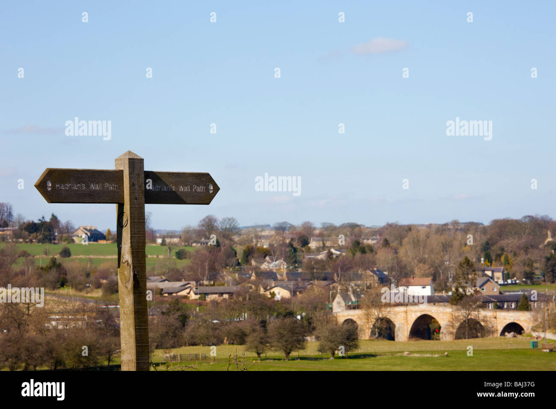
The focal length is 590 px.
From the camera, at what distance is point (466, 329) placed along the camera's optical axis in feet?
183

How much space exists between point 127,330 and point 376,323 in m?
58.1

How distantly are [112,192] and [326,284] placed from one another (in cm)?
7536

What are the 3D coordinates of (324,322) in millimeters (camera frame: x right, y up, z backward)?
(4296, -10948, -54969)

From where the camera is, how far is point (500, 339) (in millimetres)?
51719

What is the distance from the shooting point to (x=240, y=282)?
74500 millimetres

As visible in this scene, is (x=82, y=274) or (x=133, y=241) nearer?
(x=133, y=241)

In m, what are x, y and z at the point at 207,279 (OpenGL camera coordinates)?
(-9.25, -9.81, -78.06)

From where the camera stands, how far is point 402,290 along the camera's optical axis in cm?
7275

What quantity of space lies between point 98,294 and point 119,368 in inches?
996

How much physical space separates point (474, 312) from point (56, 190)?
186 ft

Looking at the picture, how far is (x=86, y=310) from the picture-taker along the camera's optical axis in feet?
145

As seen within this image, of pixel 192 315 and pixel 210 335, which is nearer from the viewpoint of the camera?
pixel 210 335

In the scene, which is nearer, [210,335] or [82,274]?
[210,335]

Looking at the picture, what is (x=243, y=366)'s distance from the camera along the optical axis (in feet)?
11.7

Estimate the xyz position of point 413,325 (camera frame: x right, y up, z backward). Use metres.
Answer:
(13.43, -11.95, -58.72)

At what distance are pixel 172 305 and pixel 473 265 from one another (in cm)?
3348

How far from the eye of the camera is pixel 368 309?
59594 mm

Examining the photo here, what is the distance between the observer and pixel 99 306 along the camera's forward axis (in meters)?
47.4

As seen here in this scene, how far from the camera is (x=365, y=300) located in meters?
60.7

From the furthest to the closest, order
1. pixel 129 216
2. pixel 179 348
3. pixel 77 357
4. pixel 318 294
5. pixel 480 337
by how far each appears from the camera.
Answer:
pixel 318 294
pixel 480 337
pixel 179 348
pixel 77 357
pixel 129 216

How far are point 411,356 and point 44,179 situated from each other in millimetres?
43007

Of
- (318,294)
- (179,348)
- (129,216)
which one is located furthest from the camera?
(318,294)
